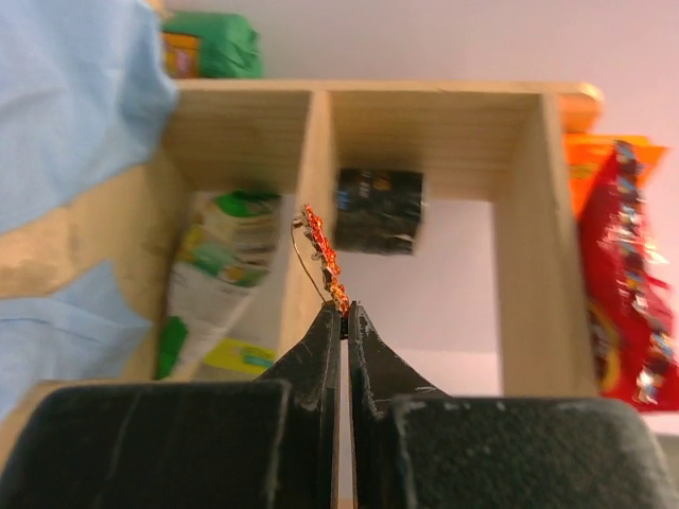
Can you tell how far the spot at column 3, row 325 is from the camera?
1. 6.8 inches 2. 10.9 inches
2
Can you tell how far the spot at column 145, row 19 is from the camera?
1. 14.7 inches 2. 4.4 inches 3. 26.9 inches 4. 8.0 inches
1
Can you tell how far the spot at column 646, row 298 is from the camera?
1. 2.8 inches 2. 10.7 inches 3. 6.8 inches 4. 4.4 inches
2
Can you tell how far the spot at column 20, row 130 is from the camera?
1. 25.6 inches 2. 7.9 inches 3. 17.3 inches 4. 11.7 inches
4
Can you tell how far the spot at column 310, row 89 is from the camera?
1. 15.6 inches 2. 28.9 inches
1
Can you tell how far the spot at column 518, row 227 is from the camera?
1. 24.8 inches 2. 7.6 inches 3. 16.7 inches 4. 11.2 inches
3
